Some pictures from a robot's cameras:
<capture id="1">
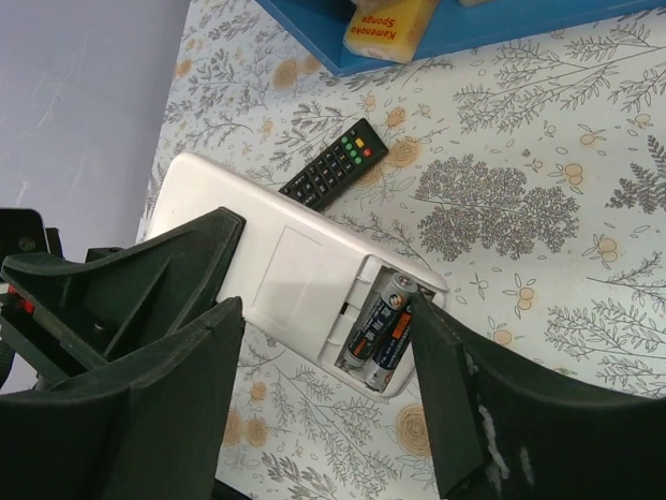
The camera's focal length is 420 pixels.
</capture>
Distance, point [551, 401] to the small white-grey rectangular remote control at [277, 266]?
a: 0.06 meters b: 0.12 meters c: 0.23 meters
b: 0.12 meters
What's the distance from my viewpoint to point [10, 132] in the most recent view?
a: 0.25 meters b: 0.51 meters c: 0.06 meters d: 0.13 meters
b: 0.51 meters
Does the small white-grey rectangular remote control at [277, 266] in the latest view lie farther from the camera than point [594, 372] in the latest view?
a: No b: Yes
a: No
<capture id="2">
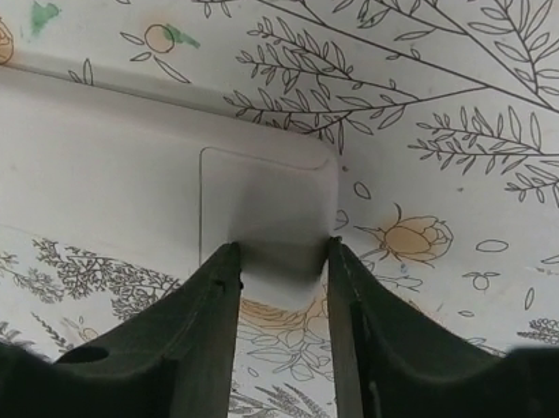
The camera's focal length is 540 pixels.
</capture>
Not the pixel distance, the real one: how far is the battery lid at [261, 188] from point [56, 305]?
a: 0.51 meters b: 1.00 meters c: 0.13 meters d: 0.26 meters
c: 0.13 meters
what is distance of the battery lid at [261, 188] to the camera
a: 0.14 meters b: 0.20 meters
a: 0.14 meters
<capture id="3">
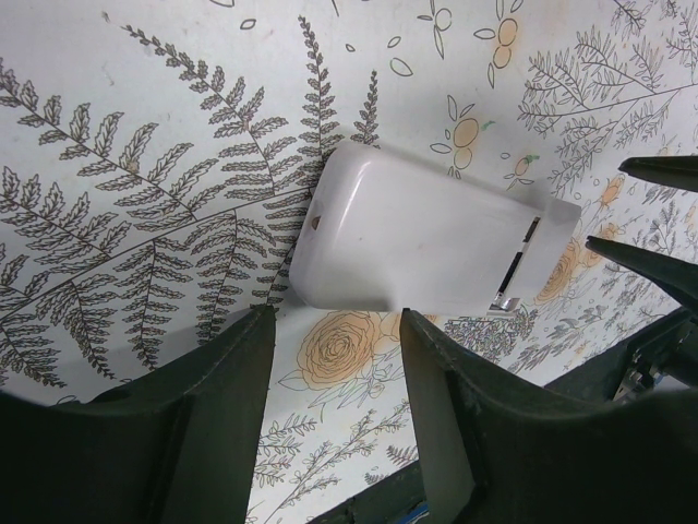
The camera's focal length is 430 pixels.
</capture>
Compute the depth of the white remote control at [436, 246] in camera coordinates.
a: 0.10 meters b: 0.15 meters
b: 0.15 meters
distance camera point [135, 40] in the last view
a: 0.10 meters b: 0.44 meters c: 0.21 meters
a: 0.10 meters
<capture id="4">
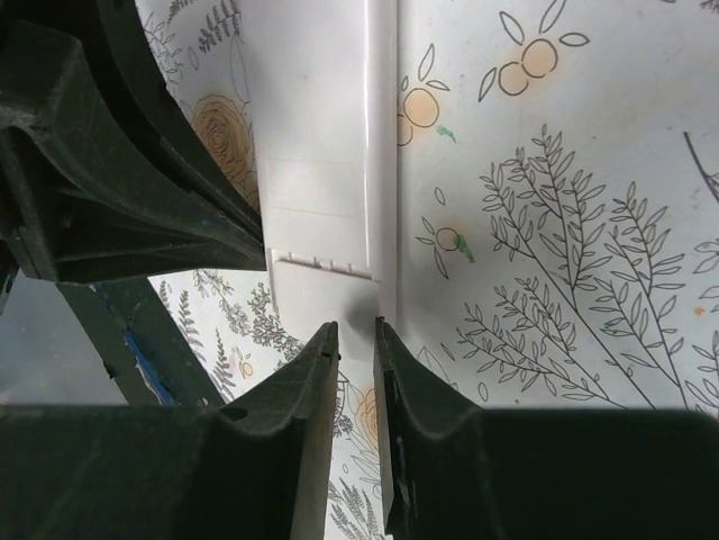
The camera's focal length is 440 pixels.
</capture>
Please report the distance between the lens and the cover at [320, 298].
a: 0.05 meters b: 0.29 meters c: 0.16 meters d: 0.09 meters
c: 0.16 meters
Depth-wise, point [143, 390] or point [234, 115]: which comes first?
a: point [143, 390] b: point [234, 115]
b: point [234, 115]
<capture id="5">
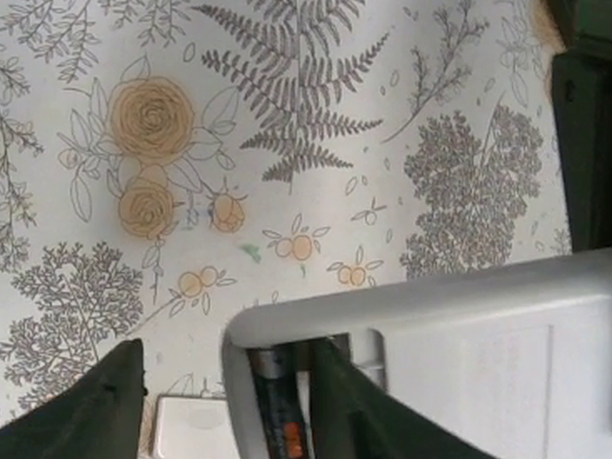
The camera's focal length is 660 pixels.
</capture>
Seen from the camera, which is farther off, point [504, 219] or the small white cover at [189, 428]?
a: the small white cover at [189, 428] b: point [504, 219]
b: point [504, 219]
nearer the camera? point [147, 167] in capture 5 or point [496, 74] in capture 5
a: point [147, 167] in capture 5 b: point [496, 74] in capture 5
a: point [147, 167] in capture 5
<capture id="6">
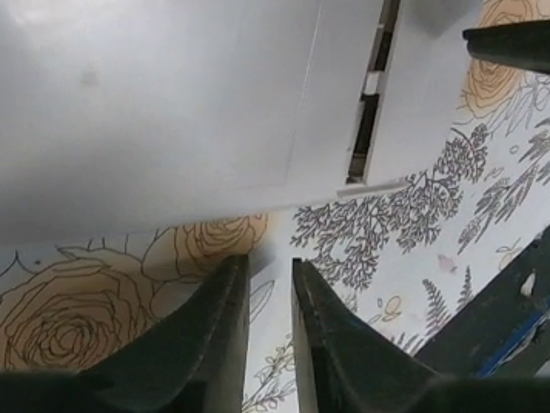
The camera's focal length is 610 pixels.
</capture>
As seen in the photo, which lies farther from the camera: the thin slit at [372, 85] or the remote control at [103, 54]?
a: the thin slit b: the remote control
a: the thin slit
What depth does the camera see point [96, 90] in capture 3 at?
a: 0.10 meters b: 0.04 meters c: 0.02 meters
a: 0.10 meters
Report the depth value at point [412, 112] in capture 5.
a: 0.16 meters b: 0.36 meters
b: 0.36 meters
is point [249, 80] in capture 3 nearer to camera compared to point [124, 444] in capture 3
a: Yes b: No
b: No
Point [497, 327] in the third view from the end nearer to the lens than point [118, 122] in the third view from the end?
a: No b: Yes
a: No
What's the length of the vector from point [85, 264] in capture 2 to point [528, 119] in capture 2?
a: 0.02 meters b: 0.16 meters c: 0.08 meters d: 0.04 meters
b: 0.16 meters
